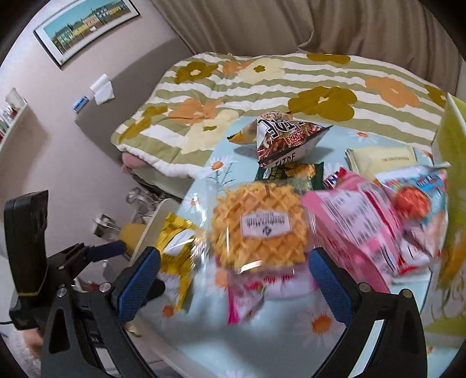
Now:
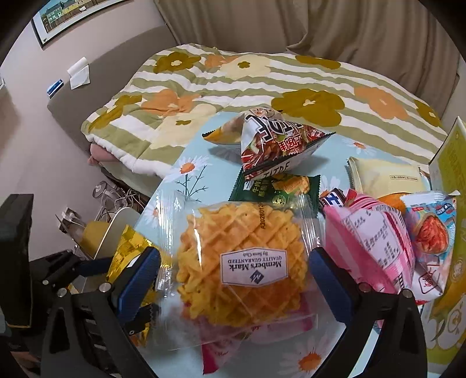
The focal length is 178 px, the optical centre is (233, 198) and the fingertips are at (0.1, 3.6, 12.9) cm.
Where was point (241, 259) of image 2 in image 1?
[254, 219]
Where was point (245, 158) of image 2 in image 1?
[260, 152]
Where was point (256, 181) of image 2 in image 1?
[272, 171]
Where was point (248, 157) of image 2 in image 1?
[262, 151]
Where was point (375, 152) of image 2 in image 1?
[378, 139]
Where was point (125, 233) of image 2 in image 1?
[168, 218]
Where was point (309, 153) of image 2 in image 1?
[312, 144]
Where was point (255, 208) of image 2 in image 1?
[263, 184]
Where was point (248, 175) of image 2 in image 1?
[261, 164]
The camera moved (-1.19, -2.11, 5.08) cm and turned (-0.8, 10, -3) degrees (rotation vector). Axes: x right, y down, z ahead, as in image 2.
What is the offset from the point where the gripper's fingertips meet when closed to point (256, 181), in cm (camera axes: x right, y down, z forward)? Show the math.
Match in image 1: (272, 171)
Lens distortion: too large to triangulate
Estimated depth ≈ 20.1 cm
Right of the camera = (x - centre x) × depth / focal length = (256 - 233) × 20.1 / 178 = 2.6 cm
Down from the camera = (y - centre y) × depth / focal length = (181 - 198) × 20.1 / 178 = -1.9 cm
Offset = (right, down, depth) - fingertips = (2.6, -1.9, 20.1) - (0.1, 3.6, 12.9) = (2.5, -5.5, 7.2) cm
Would closing now pinch that exact spot? no
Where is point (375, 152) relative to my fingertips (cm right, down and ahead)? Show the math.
Match in image 1: (378, 139)
Lens distortion: too large to triangulate
Estimated depth ≈ 20.7 cm
Right of the camera ≈ 22.2 cm
Down from the camera ≈ -7.3 cm
Offset = (right, down, depth) - fingertips = (22.2, -7.3, 20.7) - (0.1, 3.6, 12.9) = (22.1, -10.9, 7.8) cm
Would closing now pinch that exact spot? no
